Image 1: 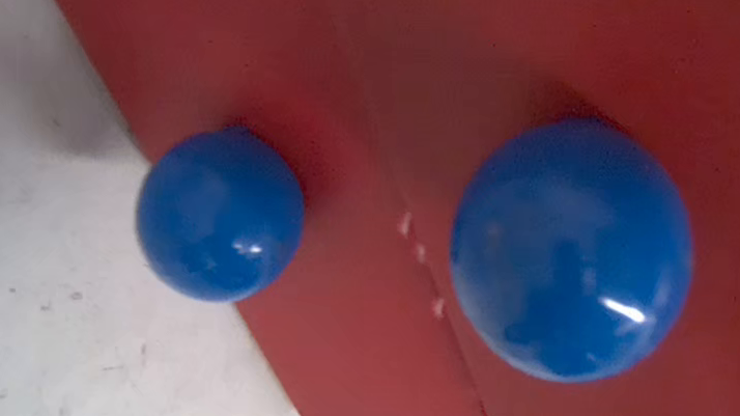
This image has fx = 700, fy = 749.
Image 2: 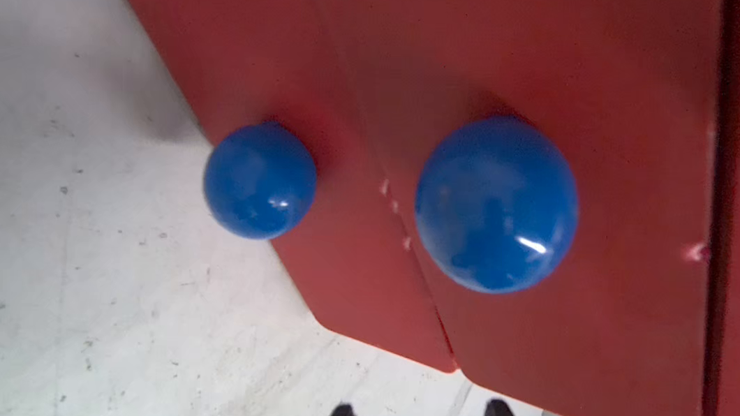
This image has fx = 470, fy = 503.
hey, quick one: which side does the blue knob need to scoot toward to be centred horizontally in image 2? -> left
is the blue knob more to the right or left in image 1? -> right
